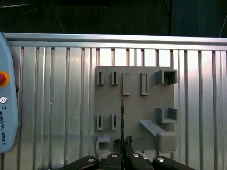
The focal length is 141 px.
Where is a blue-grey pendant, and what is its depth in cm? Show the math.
Pixel: (7, 106)
Edge pixels: (9, 45), (9, 151)
Apparent span = 151 - 45 = 106 px
True span ≈ 25.1 cm
Distance from the camera = focal length · true span / apparent span = 141 · 25.1 / 106 = 33.4 cm
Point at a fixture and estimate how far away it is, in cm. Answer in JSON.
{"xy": [142, 106], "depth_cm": 36.2}
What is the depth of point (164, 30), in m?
1.196
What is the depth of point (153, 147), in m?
0.362
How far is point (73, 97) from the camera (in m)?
0.363
